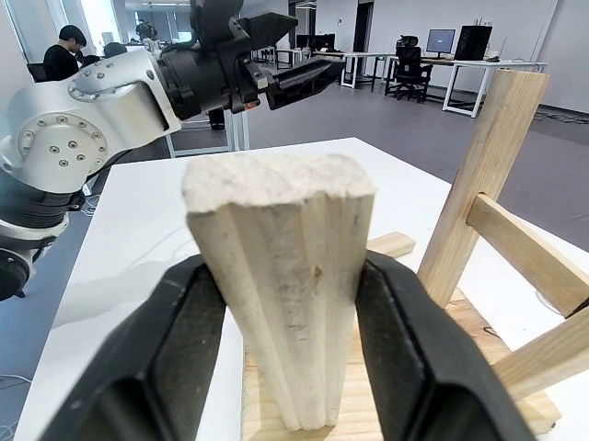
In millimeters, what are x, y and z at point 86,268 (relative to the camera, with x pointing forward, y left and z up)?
(366, 271, -44)

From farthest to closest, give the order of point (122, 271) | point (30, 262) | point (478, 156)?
point (122, 271)
point (30, 262)
point (478, 156)

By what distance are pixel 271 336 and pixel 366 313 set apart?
0.121 feet

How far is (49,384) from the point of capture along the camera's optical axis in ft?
0.797

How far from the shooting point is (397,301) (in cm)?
6.5

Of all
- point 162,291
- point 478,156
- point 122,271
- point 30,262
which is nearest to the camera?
point 162,291

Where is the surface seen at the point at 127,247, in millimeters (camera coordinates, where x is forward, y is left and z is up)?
(403, 240, -17)

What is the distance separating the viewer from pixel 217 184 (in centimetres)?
6.6

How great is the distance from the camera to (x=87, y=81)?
0.204 m

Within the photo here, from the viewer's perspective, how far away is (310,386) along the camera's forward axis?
13.2 centimetres

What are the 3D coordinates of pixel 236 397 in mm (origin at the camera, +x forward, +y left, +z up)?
(227, 46, -132)

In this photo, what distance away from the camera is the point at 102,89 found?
0.205 metres

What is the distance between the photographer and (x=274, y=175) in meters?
0.069

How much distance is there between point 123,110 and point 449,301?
339mm

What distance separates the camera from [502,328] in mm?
280

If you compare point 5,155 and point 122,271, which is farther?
point 122,271

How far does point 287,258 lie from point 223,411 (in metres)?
0.204

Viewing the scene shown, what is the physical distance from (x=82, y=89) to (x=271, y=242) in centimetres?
22.8

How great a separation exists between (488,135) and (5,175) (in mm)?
347

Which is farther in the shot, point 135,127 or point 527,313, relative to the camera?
point 527,313

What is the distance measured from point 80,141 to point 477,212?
29.7 cm

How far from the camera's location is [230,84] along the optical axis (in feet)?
0.770

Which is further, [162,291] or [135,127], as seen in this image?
[135,127]
